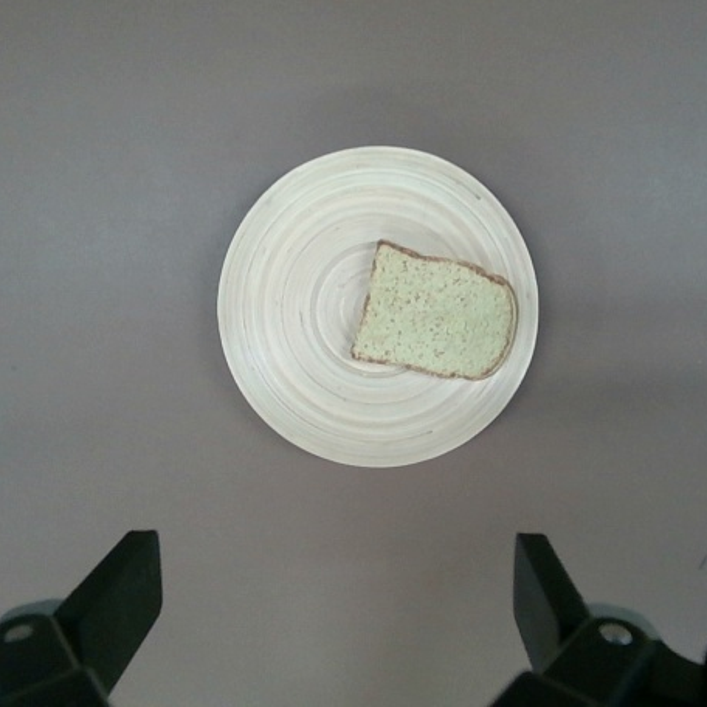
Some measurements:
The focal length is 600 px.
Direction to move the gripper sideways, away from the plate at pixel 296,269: right.
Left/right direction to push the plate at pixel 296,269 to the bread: right.
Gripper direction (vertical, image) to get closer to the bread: up.
